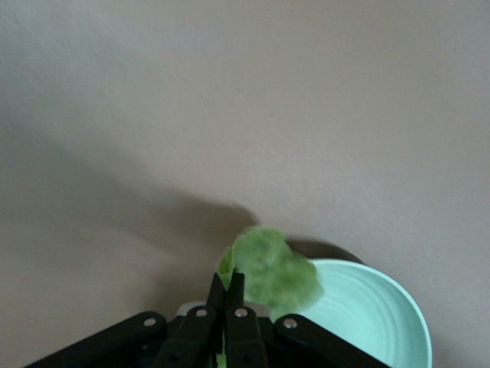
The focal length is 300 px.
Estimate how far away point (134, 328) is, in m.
0.106
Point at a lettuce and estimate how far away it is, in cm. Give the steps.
Position in the image: (272, 268)
Opposite edges: (234, 240), (302, 308)
Apparent size = sqrt((302 - 234)^2 + (308 - 240)^2) = 96 px
True size: about 6.0 cm
Distance from the camera = focal length * true size / apparent size = 300 * 6.0 / 96 = 18.8 cm
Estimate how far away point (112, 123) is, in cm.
18.2
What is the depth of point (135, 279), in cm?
19.8
